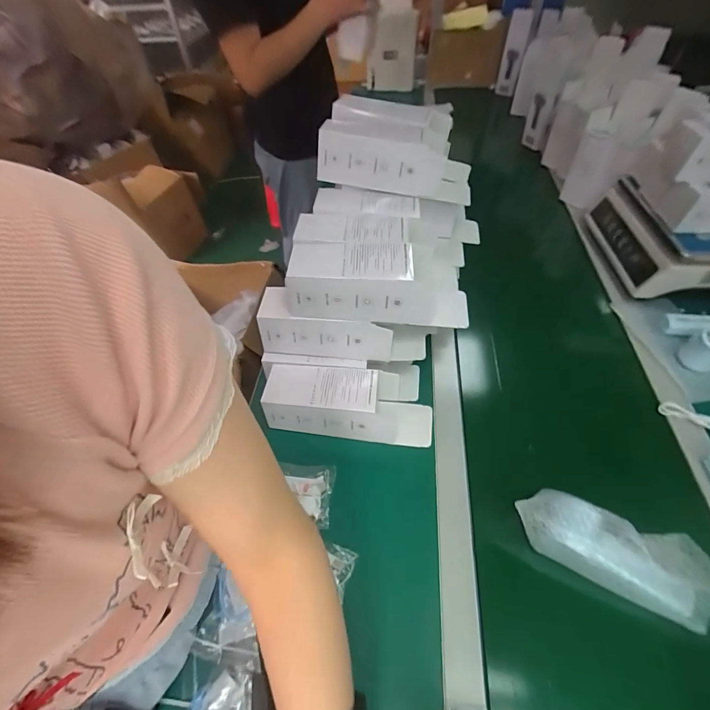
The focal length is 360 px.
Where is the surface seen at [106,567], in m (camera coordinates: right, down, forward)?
(-0.113, 0.096, 0.161)

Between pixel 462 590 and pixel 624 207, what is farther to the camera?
pixel 624 207

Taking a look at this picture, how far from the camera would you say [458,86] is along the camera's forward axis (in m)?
1.575

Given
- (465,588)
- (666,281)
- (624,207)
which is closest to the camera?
(465,588)

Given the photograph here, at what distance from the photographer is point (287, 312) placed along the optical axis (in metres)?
0.510

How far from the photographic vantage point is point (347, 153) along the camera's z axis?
1.808 ft

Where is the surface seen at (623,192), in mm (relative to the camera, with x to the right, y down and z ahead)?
(597, -364, 822)

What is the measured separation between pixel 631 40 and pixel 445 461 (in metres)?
1.344

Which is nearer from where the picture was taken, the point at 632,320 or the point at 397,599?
the point at 397,599

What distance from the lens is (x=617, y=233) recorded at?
2.541 feet

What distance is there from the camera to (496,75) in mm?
1604

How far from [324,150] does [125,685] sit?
650mm

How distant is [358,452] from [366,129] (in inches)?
20.06

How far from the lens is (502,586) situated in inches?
23.86

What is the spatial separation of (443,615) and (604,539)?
19.8 cm

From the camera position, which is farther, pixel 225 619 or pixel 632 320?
pixel 632 320

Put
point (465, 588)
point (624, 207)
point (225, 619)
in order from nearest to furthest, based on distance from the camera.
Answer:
1. point (225, 619)
2. point (465, 588)
3. point (624, 207)

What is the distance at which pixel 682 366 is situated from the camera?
2.022 ft

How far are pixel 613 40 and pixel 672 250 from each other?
919 millimetres

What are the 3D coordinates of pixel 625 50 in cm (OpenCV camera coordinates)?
(78.7, -89.0, 108.1)

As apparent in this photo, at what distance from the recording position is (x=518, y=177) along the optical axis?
1.198 metres

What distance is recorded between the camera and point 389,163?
0.550 metres

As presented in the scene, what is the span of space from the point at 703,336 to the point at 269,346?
67.9 centimetres
